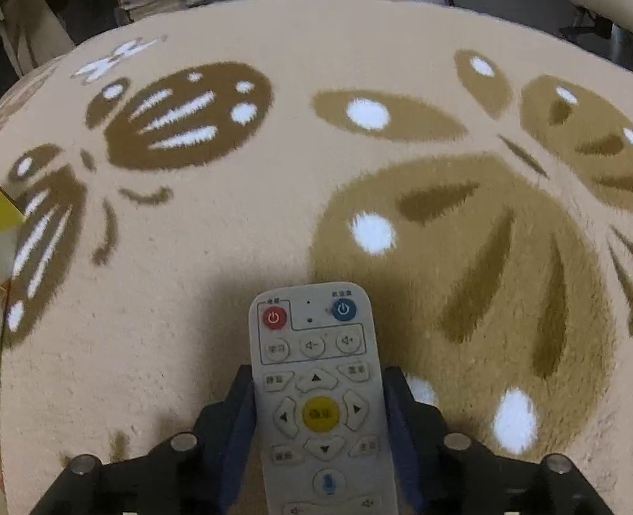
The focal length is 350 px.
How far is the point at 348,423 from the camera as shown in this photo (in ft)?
0.315

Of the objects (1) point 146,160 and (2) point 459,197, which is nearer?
(2) point 459,197

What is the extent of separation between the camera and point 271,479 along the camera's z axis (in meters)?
0.090

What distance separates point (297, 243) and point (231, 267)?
31mm

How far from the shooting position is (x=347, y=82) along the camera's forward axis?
21.7 centimetres

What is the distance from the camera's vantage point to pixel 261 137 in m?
0.192

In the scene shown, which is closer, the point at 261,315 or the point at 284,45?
the point at 261,315

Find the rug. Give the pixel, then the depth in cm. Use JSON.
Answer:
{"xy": [434, 181], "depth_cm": 17.4}

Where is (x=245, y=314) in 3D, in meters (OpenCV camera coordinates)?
(-0.029, 0.024, 0.143)

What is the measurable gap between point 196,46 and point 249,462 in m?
0.316

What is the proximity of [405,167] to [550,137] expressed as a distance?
0.117 meters

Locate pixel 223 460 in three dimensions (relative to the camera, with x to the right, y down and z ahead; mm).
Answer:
(-21, 45, 68)

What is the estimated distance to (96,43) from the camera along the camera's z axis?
339 millimetres

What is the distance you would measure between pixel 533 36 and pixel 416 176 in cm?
33.1

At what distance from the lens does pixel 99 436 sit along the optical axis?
0.117 metres

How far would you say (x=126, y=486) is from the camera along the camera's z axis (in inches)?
2.25

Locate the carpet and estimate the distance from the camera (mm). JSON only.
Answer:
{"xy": [185, 340], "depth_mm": 138}

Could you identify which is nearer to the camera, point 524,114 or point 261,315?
point 261,315

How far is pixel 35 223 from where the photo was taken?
17.6cm
